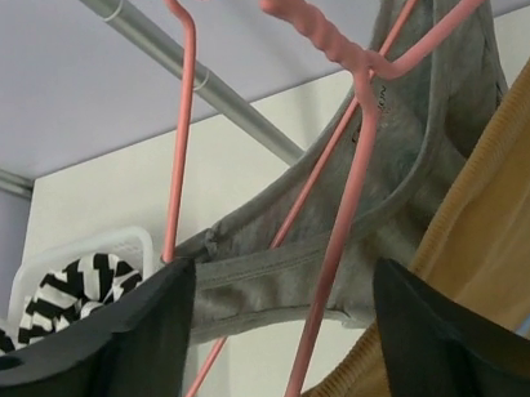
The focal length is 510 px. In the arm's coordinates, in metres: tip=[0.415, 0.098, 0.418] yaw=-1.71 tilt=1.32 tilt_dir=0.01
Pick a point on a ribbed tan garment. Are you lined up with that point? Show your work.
Ribbed tan garment: pixel (506, 219)
Where the gripper would land if lowered vertically: (505, 375)
Error right in the picture ≈ 0.055 m
Error up in the picture ≈ 0.032 m
Picture right, in the arm's axes = (cos(yaw), sin(yaw)) = (cos(-1.71), sin(-1.71)) = (-0.139, -0.990)
Picture up, in the arm's axes = (-sin(yaw), cos(yaw)) = (0.990, -0.139)
Move = error right * picture right + error up * picture up = 0.055 * (-0.139, -0.990) + 0.032 * (0.990, -0.139) = (0.024, -0.059) m
New position = tip + move = (0.415, 0.098) + (0.024, -0.059) = (0.439, 0.039) m
Distance to move = sqrt(0.024^2 + (-0.059)^2) = 0.064 m
Lined up (within 0.02 m)? 0.064 >= 0.02, so no
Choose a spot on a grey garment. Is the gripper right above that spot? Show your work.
Grey garment: pixel (436, 108)
Where the gripper would land if lowered vertically: (505, 375)
Error right in the picture ≈ 0.023 m, after correcting for the viewing angle (in raw pixels, the point is left of the landing spot)
Error up in the picture ≈ 0.129 m
Picture right, in the arm's axes = (cos(yaw), sin(yaw)) = (cos(-1.71), sin(-1.71)) = (-0.139, -0.990)
Picture up, in the arm's axes = (-sin(yaw), cos(yaw)) = (0.990, -0.139)
Move = error right * picture right + error up * picture up = 0.023 * (-0.139, -0.990) + 0.129 * (0.990, -0.139) = (0.125, -0.041) m
New position = tip + move = (0.415, 0.098) + (0.125, -0.041) = (0.540, 0.057) m
Distance to move = sqrt(0.125^2 + (-0.041)^2) = 0.132 m
Lined up (within 0.02 m)? 0.132 >= 0.02, so no
